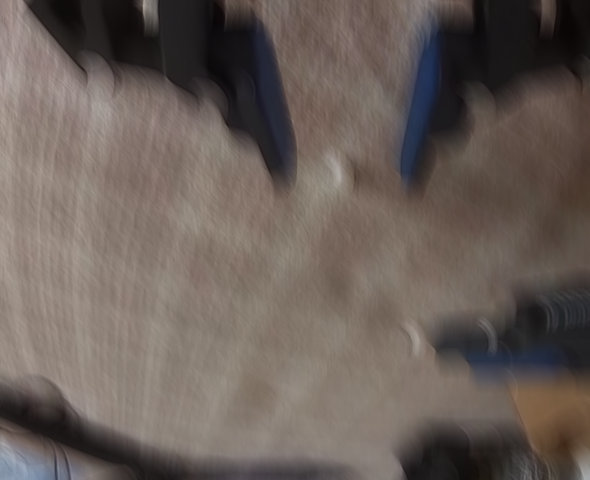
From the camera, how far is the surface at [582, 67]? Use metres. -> Around 0.06 metres.
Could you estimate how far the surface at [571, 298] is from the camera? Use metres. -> Around 0.10 metres.
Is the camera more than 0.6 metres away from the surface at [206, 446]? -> Nope.
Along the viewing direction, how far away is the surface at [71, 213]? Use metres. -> Around 0.16 metres.
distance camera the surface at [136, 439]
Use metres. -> Around 0.30 metres.
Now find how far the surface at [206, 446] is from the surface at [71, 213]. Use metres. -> Around 0.24 metres.
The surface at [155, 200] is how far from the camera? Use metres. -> Around 0.16 metres.
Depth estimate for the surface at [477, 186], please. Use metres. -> Around 0.16 metres.
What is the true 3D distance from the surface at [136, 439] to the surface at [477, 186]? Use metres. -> Around 0.33 metres.
